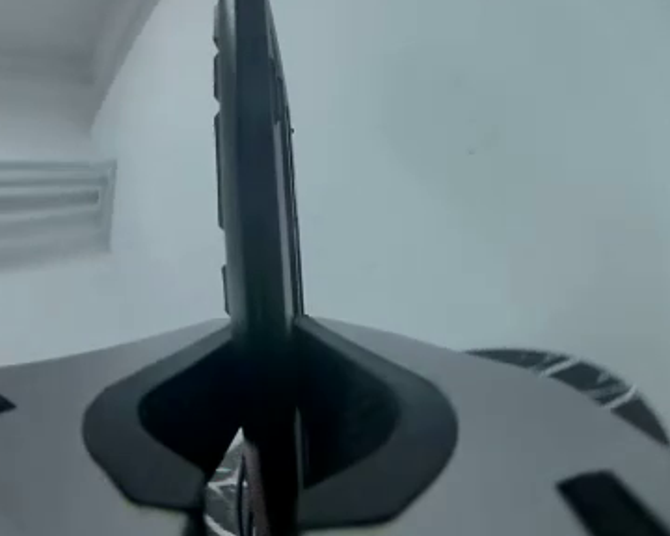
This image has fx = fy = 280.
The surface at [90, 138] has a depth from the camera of 1.43 m.
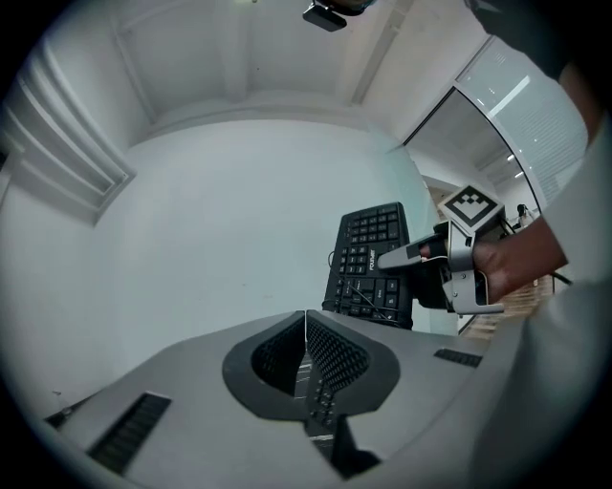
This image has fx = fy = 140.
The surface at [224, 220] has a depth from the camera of 0.82 m.
